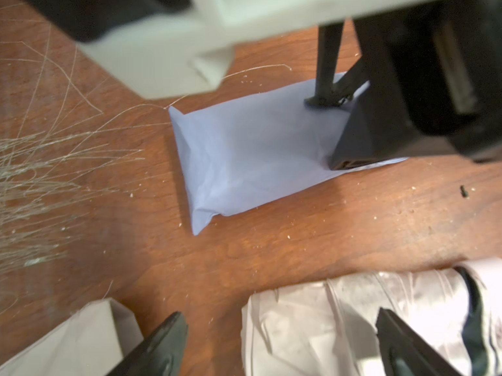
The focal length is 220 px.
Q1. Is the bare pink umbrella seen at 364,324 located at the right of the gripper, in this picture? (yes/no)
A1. yes

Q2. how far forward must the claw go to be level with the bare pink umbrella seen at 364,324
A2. about 8 millimeters

